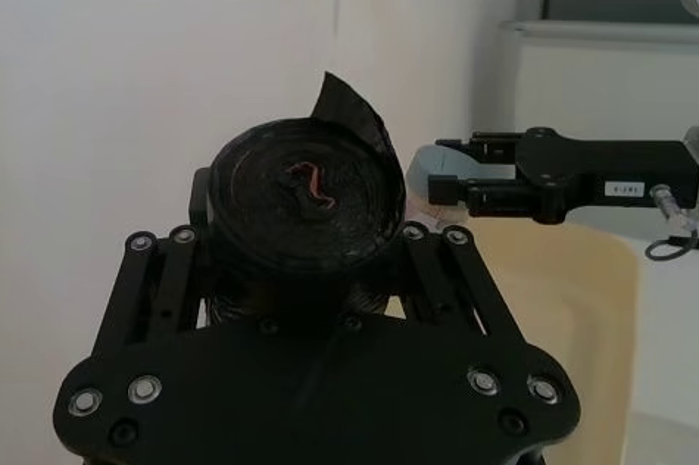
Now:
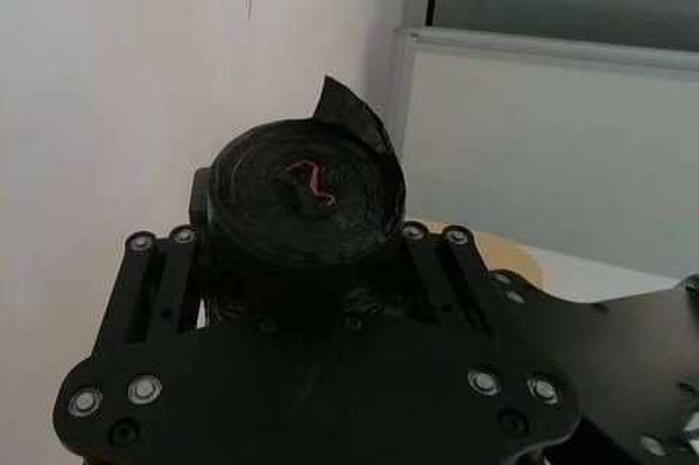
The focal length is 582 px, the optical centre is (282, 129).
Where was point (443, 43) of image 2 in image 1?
[552, 35]
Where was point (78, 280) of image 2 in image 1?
hidden
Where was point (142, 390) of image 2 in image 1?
on the gripper
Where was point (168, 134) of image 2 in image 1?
hidden
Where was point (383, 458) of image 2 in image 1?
on the gripper
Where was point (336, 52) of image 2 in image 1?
[437, 49]
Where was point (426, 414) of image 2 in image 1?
on the gripper
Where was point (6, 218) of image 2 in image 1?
[137, 201]
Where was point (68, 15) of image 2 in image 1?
[176, 46]
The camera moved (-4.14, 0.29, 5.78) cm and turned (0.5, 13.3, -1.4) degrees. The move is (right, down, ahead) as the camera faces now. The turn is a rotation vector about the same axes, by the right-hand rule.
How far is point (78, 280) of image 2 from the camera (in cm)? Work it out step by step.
Match in image 1: hidden, so can't triangulate
Depth ≈ 32.1 cm
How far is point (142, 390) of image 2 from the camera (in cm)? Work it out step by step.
Match in image 1: it moves with the camera, so can't triangulate
Depth ≈ 10.0 cm
